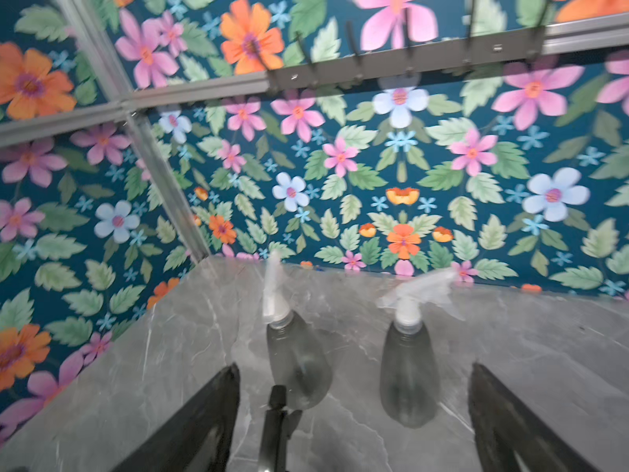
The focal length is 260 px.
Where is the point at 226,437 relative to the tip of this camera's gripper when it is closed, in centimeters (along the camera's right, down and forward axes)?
(-4.3, 1.8, 0.4)

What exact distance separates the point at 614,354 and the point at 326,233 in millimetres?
529

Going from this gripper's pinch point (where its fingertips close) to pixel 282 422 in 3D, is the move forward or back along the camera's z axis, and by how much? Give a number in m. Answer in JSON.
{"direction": "forward", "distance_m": 0.129}

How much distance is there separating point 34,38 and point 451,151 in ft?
2.461

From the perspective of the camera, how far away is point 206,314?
61.9 centimetres

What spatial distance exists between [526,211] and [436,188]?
15.4 centimetres

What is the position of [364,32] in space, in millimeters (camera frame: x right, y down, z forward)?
(74, -276, 372)

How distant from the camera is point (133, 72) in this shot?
60.4 cm

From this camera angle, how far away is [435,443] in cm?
32.9

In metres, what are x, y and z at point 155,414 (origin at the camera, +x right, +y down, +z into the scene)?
(-0.246, 0.262, 0.457)

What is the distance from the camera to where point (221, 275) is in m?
0.730

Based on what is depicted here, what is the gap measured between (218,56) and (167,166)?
0.323 m

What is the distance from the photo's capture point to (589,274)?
0.426 m

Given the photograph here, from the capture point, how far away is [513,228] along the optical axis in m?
0.440

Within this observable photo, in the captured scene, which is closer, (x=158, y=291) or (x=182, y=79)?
(x=182, y=79)

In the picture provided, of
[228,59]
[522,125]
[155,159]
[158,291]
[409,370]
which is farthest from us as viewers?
[158,291]

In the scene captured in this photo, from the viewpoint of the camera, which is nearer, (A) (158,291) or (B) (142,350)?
(B) (142,350)

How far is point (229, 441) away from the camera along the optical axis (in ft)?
0.348

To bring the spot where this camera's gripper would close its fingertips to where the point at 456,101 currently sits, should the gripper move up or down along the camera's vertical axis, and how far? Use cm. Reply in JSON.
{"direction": "up", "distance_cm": 24.0}

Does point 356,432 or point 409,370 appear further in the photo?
point 356,432

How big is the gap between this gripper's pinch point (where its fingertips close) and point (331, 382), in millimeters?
372

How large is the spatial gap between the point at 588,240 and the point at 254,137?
2.123 feet

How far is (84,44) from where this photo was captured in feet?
1.897

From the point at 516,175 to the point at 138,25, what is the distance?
736 millimetres

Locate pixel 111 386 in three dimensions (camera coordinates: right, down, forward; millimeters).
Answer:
(-354, 247, 520)

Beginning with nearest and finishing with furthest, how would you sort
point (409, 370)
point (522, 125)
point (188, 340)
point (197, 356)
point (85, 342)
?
point (409, 370)
point (522, 125)
point (197, 356)
point (188, 340)
point (85, 342)

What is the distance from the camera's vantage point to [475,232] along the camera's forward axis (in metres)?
0.472
